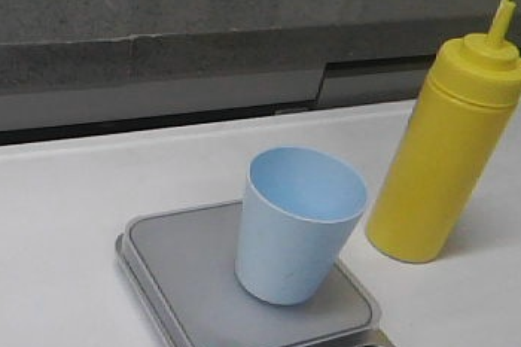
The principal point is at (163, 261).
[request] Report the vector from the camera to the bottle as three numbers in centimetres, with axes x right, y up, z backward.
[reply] (20.4, 11.7, -48.1)
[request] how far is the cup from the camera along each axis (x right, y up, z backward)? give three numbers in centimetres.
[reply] (9.3, 4.1, -47.9)
